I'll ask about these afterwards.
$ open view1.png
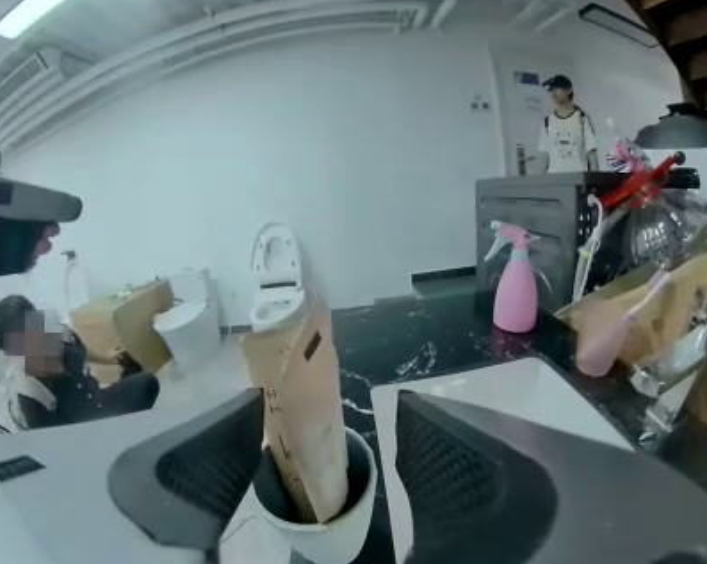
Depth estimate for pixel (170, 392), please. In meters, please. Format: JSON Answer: {"value_m": 1.71}
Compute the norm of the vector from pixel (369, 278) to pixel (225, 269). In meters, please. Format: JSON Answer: {"value_m": 1.32}
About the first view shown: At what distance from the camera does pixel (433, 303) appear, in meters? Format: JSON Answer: {"value_m": 0.66}
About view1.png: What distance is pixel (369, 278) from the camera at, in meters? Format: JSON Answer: {"value_m": 2.41}
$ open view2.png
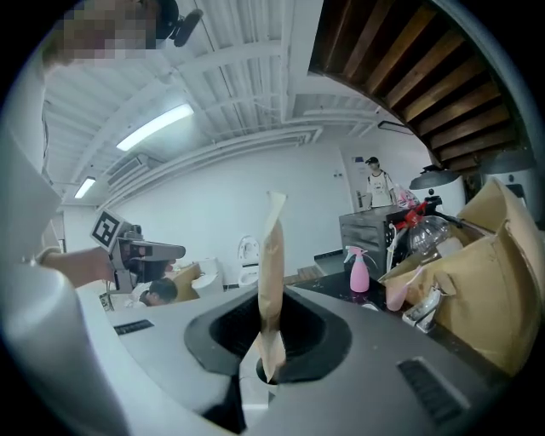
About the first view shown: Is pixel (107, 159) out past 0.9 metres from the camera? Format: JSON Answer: {"value": true}
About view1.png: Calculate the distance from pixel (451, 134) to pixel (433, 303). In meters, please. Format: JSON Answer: {"value_m": 2.05}
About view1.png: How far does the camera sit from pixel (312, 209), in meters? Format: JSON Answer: {"value_m": 2.18}
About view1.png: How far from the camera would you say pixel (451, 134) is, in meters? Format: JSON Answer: {"value_m": 2.07}
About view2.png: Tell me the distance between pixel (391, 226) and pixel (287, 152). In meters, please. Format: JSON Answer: {"value_m": 2.25}
